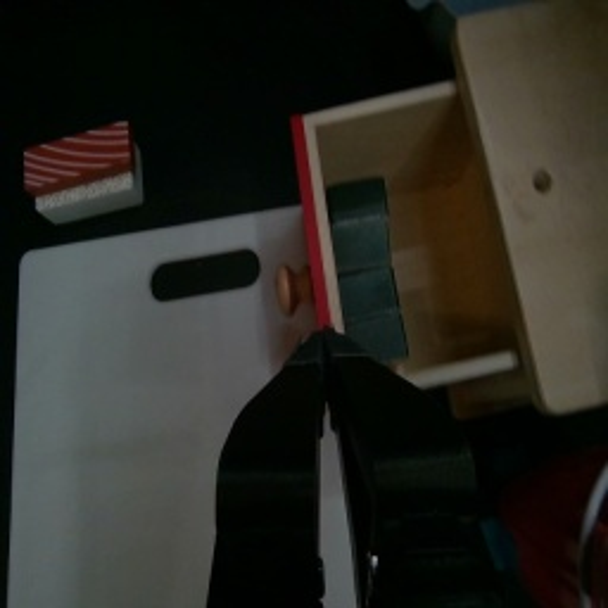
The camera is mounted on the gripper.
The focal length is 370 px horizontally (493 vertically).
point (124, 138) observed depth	10 inches
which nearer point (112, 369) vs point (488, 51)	Point (488, 51)
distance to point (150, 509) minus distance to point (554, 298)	3 inches
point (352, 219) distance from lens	9 inches
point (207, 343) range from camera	10 inches
